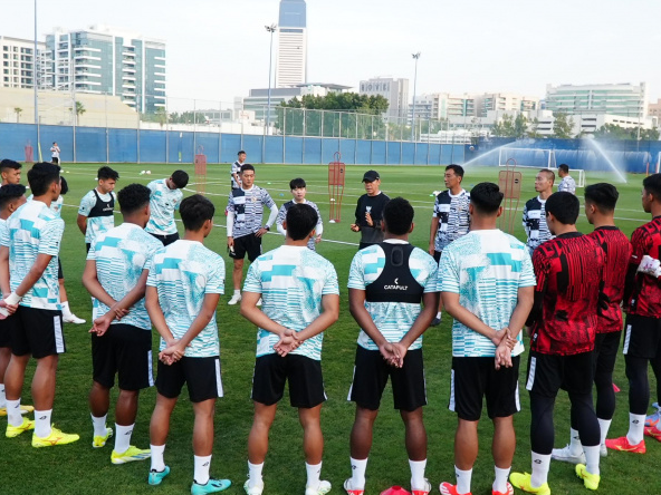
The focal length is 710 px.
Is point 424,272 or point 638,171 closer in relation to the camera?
point 424,272

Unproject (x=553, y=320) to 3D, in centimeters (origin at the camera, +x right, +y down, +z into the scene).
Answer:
(155, 51, 493)

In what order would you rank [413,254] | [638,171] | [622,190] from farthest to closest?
[638,171] > [622,190] > [413,254]

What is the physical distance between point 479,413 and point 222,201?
23.4m

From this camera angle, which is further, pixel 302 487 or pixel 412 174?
pixel 412 174

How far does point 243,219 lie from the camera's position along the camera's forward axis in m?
11.3

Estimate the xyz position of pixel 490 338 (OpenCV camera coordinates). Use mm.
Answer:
(1044, 593, 4613)

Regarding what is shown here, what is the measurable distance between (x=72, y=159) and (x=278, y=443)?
5556 centimetres

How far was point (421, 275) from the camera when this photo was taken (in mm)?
4730

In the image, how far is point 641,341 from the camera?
5.89m

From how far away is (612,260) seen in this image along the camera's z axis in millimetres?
5224

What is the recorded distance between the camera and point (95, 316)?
5532mm

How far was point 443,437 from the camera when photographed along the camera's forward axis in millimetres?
6215

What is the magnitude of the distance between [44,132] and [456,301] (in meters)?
56.9

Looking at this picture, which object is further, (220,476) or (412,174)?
(412,174)

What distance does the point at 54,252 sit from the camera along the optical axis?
575 centimetres

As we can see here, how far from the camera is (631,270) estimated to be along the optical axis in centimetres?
582

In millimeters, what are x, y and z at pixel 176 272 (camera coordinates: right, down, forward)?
(-1045, 172, 4891)

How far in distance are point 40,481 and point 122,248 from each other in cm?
182

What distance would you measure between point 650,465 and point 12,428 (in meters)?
5.33

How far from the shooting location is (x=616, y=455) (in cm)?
594

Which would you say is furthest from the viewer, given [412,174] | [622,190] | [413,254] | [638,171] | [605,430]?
[638,171]

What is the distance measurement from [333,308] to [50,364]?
2691 millimetres
